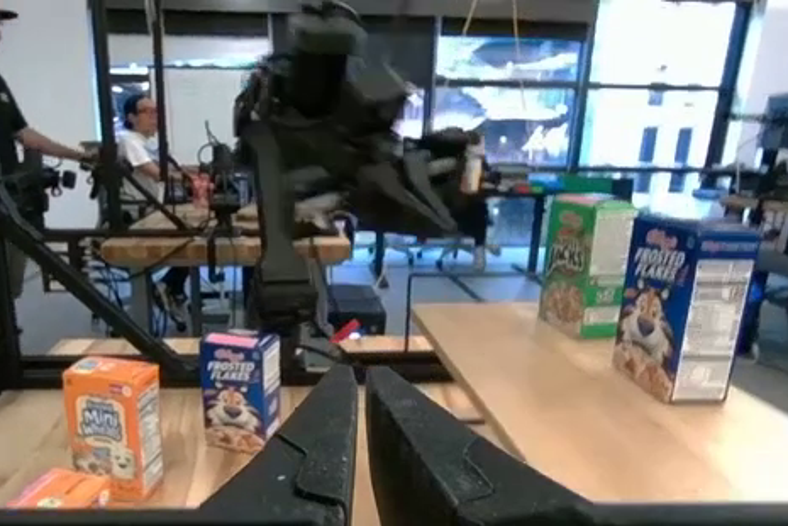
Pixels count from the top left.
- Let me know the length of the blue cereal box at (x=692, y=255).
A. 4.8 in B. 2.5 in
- A
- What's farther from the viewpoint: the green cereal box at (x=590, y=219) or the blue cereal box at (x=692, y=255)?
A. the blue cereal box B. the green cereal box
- B
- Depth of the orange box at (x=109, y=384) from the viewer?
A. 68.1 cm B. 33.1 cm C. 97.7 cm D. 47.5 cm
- D
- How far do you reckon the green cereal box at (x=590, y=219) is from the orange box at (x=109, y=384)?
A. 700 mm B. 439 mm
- B
